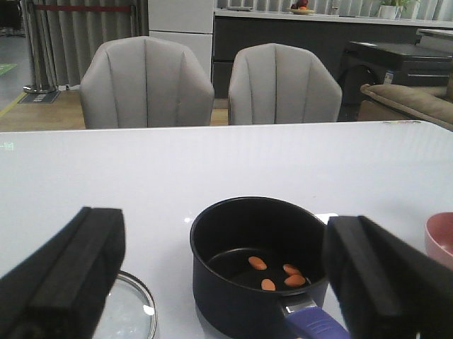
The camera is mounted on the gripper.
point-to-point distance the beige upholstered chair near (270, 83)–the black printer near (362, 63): 1024mm
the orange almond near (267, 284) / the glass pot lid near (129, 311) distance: 166mm
